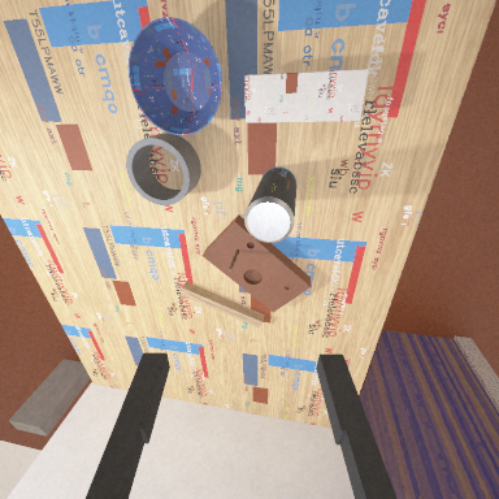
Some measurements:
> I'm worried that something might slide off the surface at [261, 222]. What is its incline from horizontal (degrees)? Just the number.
0
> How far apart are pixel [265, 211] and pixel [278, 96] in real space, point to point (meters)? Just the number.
0.136
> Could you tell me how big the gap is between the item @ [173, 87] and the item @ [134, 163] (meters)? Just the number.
0.011
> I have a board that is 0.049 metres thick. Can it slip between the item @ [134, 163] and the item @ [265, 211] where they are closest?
Yes.
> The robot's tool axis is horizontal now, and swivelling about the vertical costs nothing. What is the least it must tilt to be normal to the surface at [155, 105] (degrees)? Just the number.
30
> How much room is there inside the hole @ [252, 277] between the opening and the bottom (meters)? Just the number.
0.010
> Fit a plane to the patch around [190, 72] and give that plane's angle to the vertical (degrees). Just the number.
90
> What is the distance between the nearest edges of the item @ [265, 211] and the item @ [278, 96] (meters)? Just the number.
0.060
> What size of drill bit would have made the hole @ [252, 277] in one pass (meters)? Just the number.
0.032
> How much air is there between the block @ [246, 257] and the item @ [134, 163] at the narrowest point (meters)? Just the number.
0.080
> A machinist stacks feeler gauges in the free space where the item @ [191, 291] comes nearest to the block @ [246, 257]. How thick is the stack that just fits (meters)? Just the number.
0.040
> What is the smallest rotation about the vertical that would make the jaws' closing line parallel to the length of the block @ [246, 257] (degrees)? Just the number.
40
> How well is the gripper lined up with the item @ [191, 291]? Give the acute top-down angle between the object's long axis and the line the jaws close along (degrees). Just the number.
21
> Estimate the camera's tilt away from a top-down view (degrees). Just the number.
33
